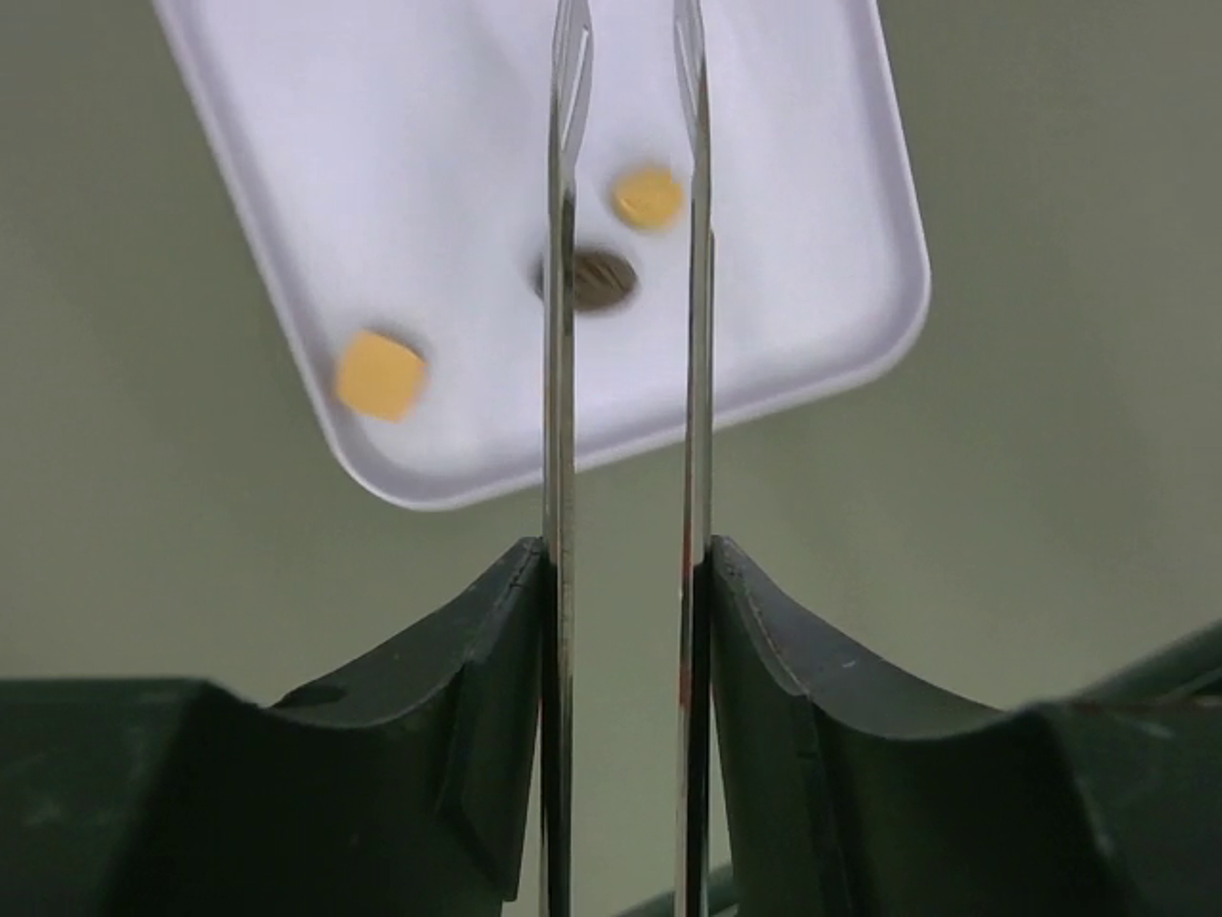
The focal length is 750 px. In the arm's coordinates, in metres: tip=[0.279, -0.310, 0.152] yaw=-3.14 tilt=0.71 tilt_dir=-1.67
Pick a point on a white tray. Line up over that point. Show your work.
White tray: pixel (375, 128)
Spot straight below the gripper: (600, 458)
Offset right in the image ≈ -0.075 m
Offset up in the image ≈ 0.113 m
Image right, in the arm's axes = (cos(yaw), sin(yaw)) = (cos(-3.14), sin(-3.14)) = (-1.000, -0.002)
Image up, in the arm's axes = (-sin(yaw), cos(yaw)) = (0.002, -1.000)
Move = offset right · image right + offset up · image up = -0.075 · (-1.000, -0.002) + 0.113 · (0.002, -1.000) = (0.075, -0.113) m
Target = tip + move = (0.279, -0.310) + (0.075, -0.113) = (0.354, -0.423) m
Distance to move = √(0.075² + (-0.113)²) = 0.136 m
Already lined up (within 0.02 m)? 0.136 ≥ 0.02, so no
